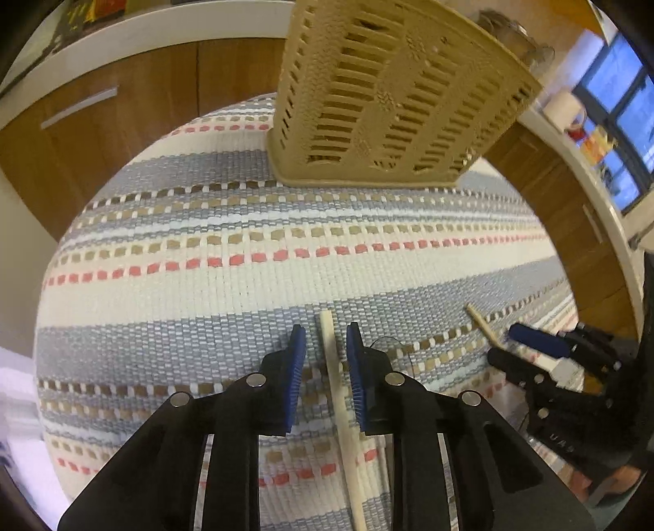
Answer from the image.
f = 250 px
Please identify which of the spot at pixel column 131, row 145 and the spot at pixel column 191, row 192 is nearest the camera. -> the spot at pixel column 191, row 192
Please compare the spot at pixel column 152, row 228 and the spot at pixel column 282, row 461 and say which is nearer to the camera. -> the spot at pixel column 282, row 461
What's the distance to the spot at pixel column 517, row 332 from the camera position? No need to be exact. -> 16 centimetres
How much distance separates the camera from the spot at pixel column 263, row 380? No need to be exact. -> 8 centimetres
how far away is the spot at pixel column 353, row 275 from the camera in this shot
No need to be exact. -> 15 centimetres
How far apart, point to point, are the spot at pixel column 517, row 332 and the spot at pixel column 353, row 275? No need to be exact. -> 15 centimetres
